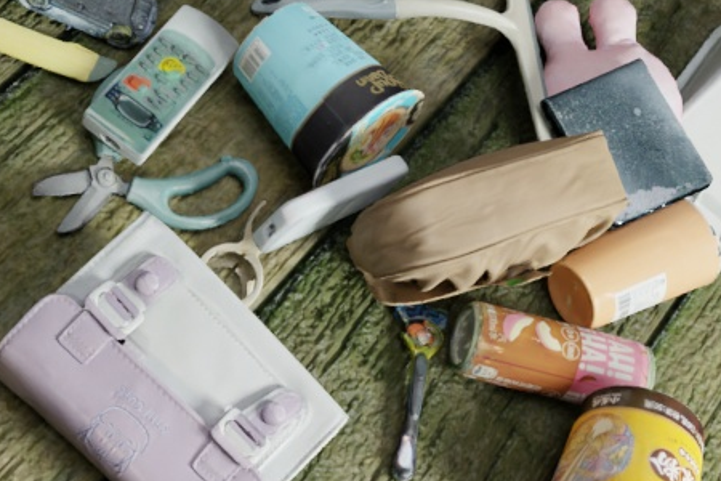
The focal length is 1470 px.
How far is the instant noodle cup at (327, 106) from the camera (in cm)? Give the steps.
Edges: (245, 37), (391, 153)
Actual span across the view ≈ 14.2 cm
Span in pixels = √((391 − 245)² + (153 − 37)²) = 186 px
Distance from the camera = focal length × actual span / span in pixels = 1470 × 14.2 / 186 = 112.2 cm
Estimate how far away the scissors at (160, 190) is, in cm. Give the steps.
Edges: (34, 188), (259, 181)
Actual span across the view ≈ 16.7 cm
Span in pixels = √((259 − 34)² + (188 − 181)²) = 225 px
Distance from the camera = focal length × actual span / span in pixels = 1470 × 16.7 / 225 = 109.1 cm
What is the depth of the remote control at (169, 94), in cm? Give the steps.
Edges: (217, 21), (104, 144)
Actual span across the view ≈ 12.5 cm
Span in pixels = √((217 − 104)² + (144 − 21)²) = 167 px
Distance from the camera = focal length × actual span / span in pixels = 1470 × 12.5 / 167 = 110.0 cm
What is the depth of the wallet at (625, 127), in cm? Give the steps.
Edges: (589, 79), (666, 206)
Actual span across the view ≈ 11.7 cm
Span in pixels = √((666 − 589)² + (206 − 79)²) = 149 px
Distance from the camera = focal length × actual span / span in pixels = 1470 × 11.7 / 149 = 115.4 cm
